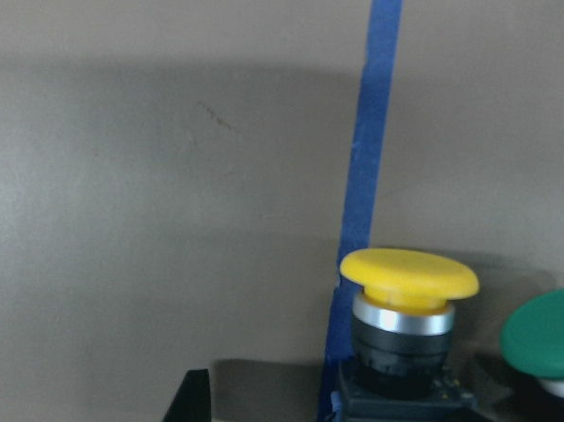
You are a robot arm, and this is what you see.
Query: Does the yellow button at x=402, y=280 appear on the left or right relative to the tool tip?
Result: Right.
